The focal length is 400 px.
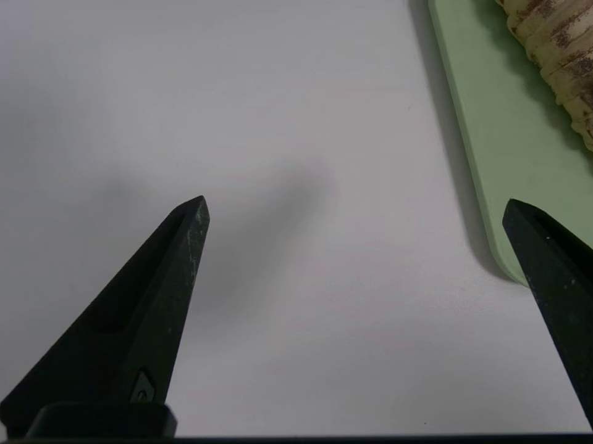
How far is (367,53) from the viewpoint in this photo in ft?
0.707

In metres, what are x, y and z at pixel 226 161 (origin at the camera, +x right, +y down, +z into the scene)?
(-0.036, -0.031, 0.211)

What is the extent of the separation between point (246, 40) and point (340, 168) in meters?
0.084

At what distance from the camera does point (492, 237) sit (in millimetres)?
208

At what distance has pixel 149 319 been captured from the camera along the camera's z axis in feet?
0.264

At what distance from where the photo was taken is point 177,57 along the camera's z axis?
211 millimetres

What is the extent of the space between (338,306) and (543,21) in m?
0.179

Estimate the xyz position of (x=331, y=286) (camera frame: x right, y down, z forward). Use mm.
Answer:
(19, 34, 212)

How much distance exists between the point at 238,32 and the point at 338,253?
5.07 inches

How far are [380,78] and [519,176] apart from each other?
9.5cm

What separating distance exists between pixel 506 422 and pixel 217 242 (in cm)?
19.0

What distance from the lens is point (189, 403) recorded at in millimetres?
208

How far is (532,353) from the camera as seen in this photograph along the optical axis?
216 millimetres

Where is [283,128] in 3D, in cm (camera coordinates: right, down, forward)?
(-0.7, -5.0, 21.3)

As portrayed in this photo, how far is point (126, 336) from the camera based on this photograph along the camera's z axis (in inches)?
2.93

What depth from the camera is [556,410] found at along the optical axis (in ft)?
0.708

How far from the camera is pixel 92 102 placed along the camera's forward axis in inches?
8.24

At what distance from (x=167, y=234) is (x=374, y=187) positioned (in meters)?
0.136
